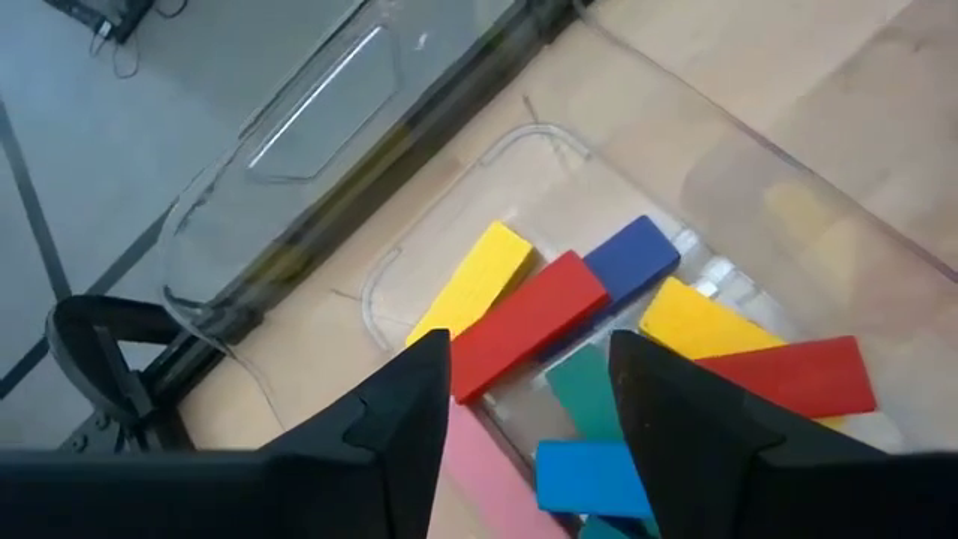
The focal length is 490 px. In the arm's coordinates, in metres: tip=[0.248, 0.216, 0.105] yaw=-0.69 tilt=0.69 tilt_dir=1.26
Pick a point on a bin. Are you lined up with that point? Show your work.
Bin: at (374, 270)
Going straight down, the gripper lands at: (577, 383)
Gap right in the picture ~ -0.106 m
Gap up in the picture ~ 0.063 m
Picture right, in the arm's axes = (cos(yaw), sin(yaw)) = (cos(-0.69), sin(-0.69)) = (0.771, -0.637)
Picture up, in the arm's axes = (-sin(yaw), cos(yaw)) = (0.637, 0.771)
Move = gap right * picture right + gap up * picture up = -0.106 * (0.771, -0.637) + 0.063 * (0.637, 0.771) = (-0.042, 0.116) m
Goal = tip + move = (0.248, 0.216) + (-0.042, 0.116) = (0.206, 0.332) m
Distance to move = sqrt((-0.042)**2 + 0.116**2) = 0.123 m
Lined up (within 0.02 m)? 0.123 >= 0.02, so no
